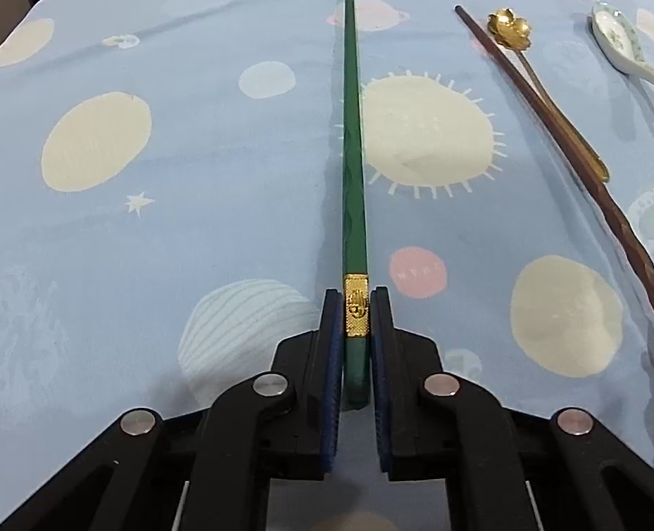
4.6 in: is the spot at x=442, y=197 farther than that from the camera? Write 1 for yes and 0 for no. 1
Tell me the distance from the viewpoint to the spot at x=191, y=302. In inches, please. 5.3 in
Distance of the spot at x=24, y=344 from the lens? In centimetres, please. 12.3 cm
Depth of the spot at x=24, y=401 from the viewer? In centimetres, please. 11.5 cm
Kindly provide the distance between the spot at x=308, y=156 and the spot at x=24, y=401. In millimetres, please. 137 mm
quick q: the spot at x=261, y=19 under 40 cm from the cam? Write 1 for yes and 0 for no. 1
